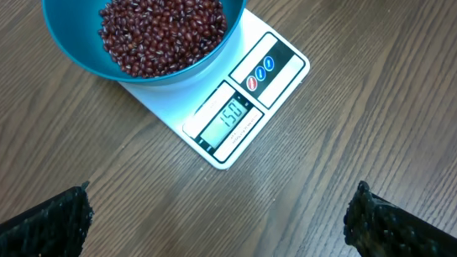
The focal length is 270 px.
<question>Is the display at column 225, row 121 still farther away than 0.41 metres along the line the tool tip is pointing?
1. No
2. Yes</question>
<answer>1.</answer>
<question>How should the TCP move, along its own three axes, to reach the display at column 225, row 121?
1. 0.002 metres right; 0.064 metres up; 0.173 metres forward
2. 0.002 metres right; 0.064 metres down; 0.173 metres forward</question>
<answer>2.</answer>
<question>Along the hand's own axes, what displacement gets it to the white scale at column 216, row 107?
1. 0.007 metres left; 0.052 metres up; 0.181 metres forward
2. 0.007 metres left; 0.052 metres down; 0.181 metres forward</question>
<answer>2.</answer>
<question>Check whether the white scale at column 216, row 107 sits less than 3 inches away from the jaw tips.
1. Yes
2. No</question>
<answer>2.</answer>
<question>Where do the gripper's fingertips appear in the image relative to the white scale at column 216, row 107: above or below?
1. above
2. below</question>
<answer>2.</answer>
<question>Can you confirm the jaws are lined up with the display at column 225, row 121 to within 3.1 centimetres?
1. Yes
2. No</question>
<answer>2.</answer>
